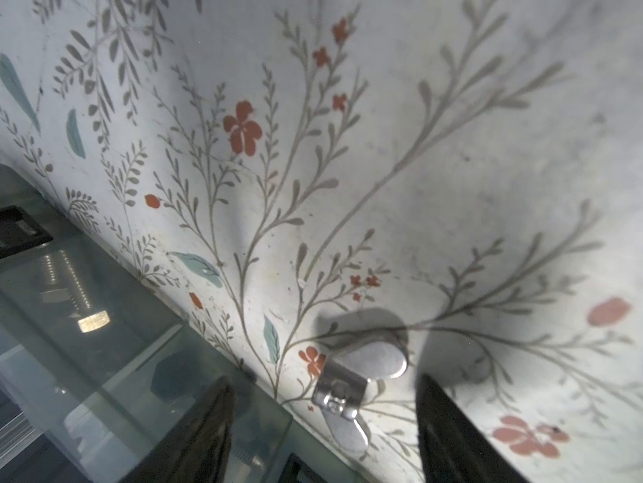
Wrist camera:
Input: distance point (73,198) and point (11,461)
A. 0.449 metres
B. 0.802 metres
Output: B.
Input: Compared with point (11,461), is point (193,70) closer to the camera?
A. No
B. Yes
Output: B.
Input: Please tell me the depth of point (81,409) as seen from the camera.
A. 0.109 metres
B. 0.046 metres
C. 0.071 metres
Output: A.
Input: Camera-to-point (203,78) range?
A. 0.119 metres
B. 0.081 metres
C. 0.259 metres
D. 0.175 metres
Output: B.
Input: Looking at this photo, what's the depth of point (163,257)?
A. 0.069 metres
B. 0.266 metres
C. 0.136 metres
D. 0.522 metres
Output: C.
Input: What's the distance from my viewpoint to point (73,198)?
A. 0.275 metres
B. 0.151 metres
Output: B.
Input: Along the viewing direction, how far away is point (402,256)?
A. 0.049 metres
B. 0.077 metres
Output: B.
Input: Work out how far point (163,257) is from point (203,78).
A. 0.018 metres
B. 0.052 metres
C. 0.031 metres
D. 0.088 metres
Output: D.
